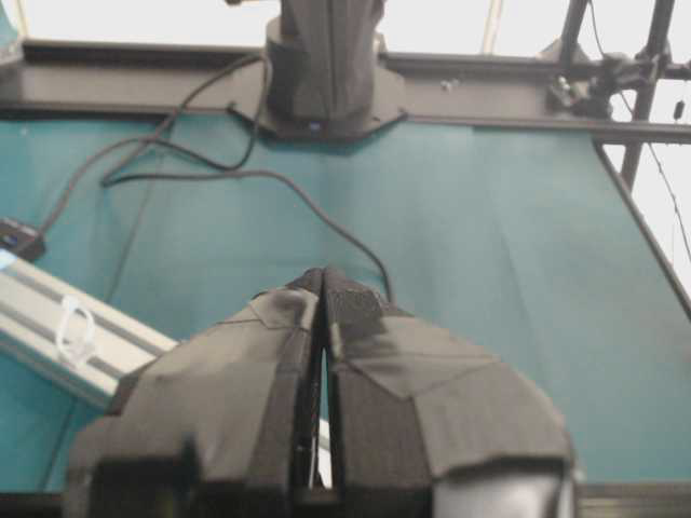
1. farther from camera: the point at (147, 331) or the point at (516, 253)?
The point at (516, 253) is farther.
2. Any idea how far the point at (430, 134) is from the point at (593, 203)?
About 0.189 m, straight-line.
3. Determine whether the point at (162, 60) is positioned farther from the camera than the point at (256, 254).
Yes
4. Depth-wise, how much farther is the point at (593, 203) than the point at (40, 323)?
0.190 m.
5. how far is the point at (516, 253) from the point at (40, 323) in real life
The distance is about 0.396 m.
6. What is the direct line distance between the point at (162, 60) and the point at (147, 331)?
That's roughly 0.506 m.
7. How far into the scene is the point at (430, 134), counting from the camera?
Depth: 0.762 m.
